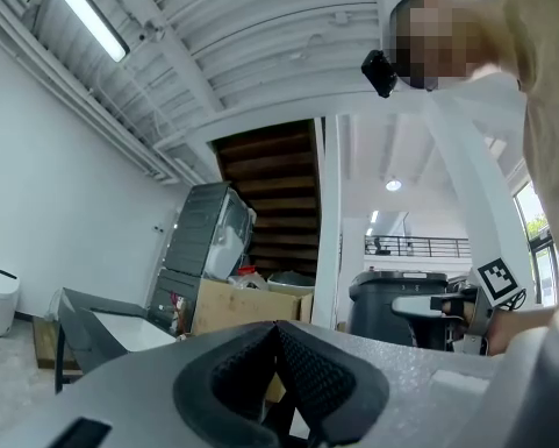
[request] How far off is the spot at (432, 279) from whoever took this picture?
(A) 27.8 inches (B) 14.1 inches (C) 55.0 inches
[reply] A
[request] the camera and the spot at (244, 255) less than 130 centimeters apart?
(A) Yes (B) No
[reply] B
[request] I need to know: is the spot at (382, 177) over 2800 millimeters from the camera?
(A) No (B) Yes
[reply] B
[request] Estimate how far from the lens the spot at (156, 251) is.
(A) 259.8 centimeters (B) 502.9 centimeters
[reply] A
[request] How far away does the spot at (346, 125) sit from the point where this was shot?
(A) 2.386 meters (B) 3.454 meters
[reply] B
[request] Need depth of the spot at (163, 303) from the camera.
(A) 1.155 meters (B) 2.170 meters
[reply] A
